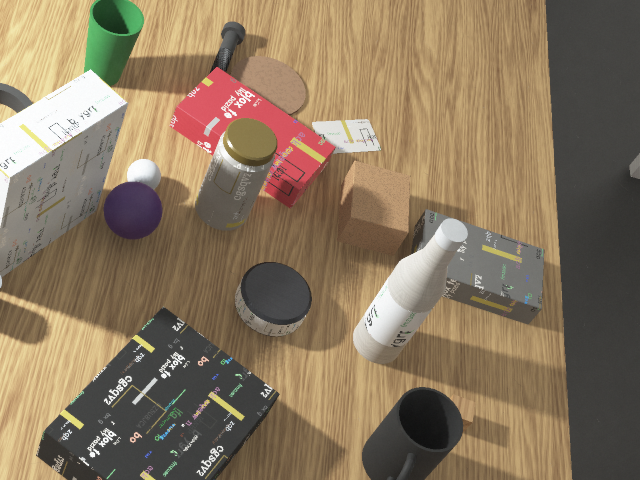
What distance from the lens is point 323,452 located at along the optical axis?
4.379 feet

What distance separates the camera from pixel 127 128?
1.51 meters

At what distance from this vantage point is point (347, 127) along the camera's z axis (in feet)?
5.35

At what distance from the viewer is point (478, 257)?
1519 mm

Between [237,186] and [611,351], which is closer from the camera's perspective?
[237,186]

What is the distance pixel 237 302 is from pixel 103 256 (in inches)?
6.34

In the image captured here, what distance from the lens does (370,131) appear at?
5.382ft

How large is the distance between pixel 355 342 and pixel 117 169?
0.35 m

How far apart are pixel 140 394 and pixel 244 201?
0.28 metres

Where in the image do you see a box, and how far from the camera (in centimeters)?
[159,411], 123.5 centimeters

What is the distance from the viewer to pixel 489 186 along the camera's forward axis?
165.4 centimetres

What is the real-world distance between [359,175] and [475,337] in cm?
24.5

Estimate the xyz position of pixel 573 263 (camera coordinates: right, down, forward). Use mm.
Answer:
(556, 52, 2678)

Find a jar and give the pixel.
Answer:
[236,174]

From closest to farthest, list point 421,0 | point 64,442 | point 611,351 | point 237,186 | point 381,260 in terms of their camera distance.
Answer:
1. point 64,442
2. point 237,186
3. point 381,260
4. point 421,0
5. point 611,351

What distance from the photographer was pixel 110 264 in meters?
1.39

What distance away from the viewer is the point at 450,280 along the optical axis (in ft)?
4.88

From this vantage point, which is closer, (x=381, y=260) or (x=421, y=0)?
(x=381, y=260)

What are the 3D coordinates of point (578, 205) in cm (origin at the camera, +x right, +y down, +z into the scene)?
(59.1, -7.9, 278.9)
